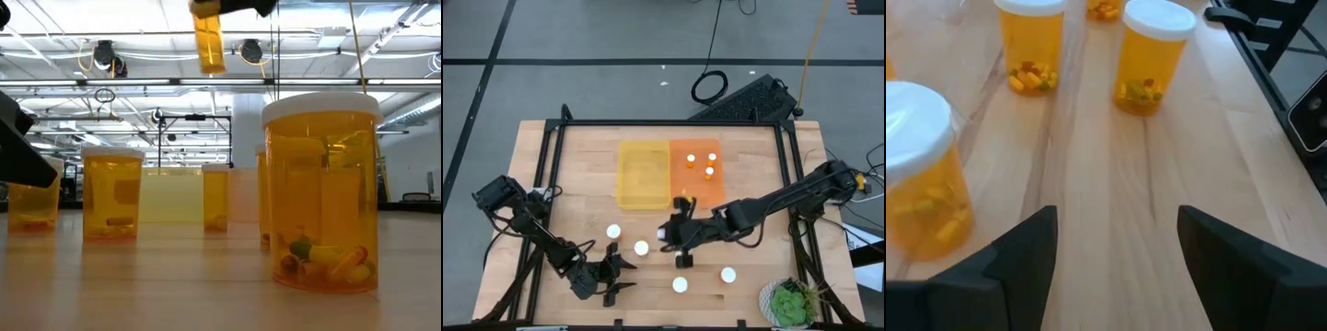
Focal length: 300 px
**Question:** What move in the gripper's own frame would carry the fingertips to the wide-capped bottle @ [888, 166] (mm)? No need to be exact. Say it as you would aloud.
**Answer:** sixty-eight millimetres to the left / twenty-seven millimetres up / eighteen millimetres back

